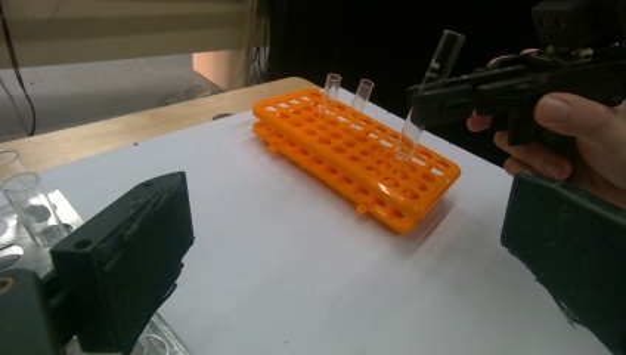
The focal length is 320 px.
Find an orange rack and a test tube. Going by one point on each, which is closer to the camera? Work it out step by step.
Orange rack: at (337, 144), depth ≈ 36.5 cm
Test tube: at (451, 42), depth ≈ 22.0 cm
Compare the depths: 22.0 < 36.5
Answer: test tube
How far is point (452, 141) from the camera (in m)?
1.128
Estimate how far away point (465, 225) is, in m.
0.371
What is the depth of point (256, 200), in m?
0.339
